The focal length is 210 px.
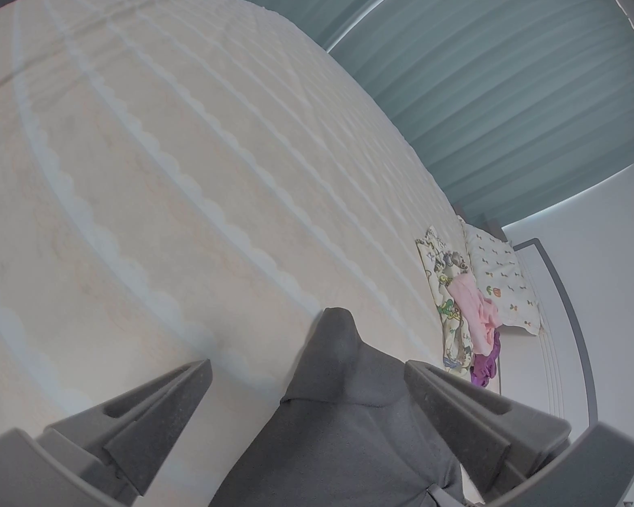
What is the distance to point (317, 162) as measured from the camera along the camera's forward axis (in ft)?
0.93

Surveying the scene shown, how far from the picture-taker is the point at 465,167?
125.8 centimetres

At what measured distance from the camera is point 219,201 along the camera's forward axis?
0.16m

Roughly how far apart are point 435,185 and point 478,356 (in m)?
0.92

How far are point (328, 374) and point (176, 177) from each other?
0.20 m

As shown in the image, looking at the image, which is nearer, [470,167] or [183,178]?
[183,178]

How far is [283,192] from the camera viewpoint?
21.6cm

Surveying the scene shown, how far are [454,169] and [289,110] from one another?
58.37 inches

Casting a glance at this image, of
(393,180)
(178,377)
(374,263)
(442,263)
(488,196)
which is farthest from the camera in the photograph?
(488,196)

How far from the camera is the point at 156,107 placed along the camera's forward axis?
14.4 centimetres

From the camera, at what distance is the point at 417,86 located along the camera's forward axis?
105.9cm

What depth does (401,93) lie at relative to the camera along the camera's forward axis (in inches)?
44.33

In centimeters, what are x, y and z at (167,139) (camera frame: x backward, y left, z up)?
(-14.5, 12.8, 10.1)

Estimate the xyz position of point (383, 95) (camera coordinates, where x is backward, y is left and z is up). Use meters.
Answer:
(-1.174, -0.443, 1.045)

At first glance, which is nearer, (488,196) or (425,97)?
(425,97)

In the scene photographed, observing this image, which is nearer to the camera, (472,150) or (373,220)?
(373,220)

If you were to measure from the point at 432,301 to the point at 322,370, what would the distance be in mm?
331

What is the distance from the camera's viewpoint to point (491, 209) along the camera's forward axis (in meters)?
1.36

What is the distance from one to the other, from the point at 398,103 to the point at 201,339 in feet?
5.28

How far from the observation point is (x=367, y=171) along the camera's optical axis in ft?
1.30

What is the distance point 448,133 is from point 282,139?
57.15 inches

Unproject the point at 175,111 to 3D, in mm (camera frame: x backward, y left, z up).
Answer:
(-158, 136, 142)

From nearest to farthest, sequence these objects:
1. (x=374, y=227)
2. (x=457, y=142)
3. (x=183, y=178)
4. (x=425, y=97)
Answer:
(x=183, y=178)
(x=374, y=227)
(x=425, y=97)
(x=457, y=142)
